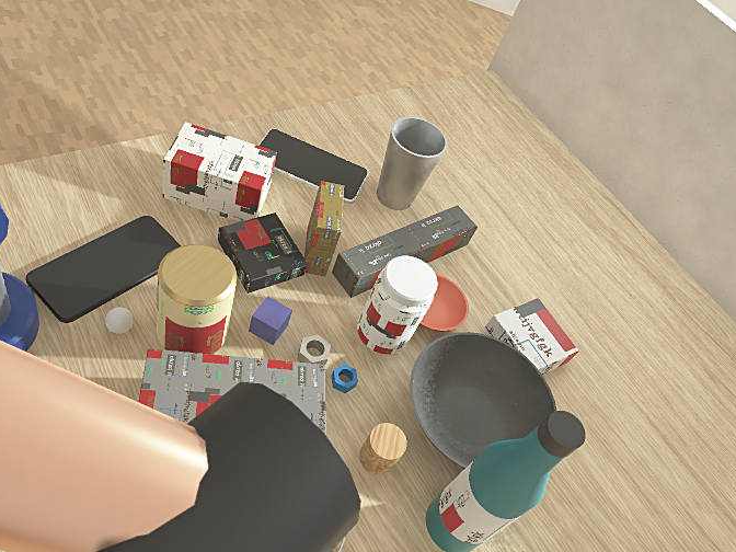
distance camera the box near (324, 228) 73.3 centimeters.
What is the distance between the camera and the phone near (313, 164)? 90.4 centimeters.
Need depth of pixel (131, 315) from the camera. 68.1 centimeters.
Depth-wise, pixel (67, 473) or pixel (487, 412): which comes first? Pixel (67, 473).
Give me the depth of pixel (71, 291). 69.2 centimeters.
